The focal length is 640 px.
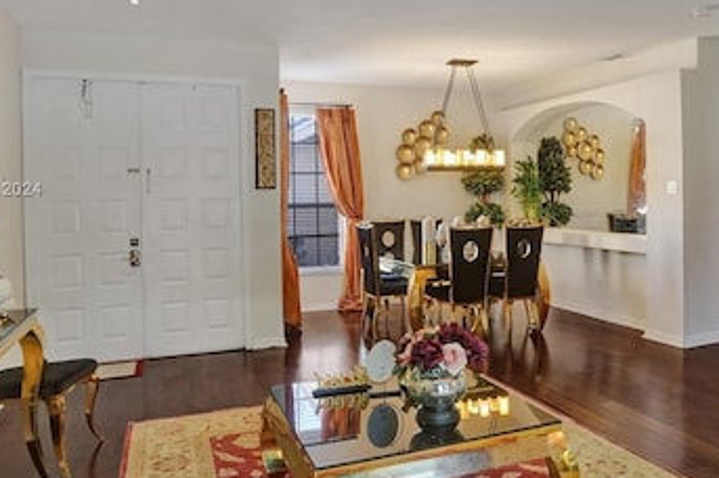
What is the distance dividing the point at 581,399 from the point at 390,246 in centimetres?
311

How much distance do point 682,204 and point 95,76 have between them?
5.00m

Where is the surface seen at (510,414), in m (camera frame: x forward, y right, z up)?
(2.65, 0.64, -0.72)

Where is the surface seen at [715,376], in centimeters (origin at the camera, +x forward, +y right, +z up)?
(438, 258, -100)

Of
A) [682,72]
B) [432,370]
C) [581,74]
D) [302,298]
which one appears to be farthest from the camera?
[302,298]

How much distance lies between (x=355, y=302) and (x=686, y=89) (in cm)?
429

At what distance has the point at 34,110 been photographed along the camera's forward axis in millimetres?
5275

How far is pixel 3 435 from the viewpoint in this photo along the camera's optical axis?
400cm

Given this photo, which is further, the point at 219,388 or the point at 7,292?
the point at 219,388

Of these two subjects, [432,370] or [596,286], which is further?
[596,286]

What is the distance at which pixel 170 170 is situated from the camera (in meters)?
5.57

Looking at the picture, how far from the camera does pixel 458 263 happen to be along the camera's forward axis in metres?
5.50

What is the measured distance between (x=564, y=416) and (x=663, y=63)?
3.55 meters

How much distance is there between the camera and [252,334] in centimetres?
575

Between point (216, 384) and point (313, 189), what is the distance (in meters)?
3.40

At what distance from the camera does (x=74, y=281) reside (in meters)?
5.45

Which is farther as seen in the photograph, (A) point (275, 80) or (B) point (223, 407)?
(A) point (275, 80)

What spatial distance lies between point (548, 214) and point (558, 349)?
2252 mm

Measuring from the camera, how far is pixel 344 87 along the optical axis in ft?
24.7

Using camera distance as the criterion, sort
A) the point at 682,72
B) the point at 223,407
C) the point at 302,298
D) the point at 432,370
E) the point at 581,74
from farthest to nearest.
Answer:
1. the point at 302,298
2. the point at 581,74
3. the point at 682,72
4. the point at 223,407
5. the point at 432,370

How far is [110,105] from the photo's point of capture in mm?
5418

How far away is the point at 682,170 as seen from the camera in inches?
202

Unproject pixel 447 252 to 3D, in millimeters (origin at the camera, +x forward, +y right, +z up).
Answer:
(5803, 828, -118)
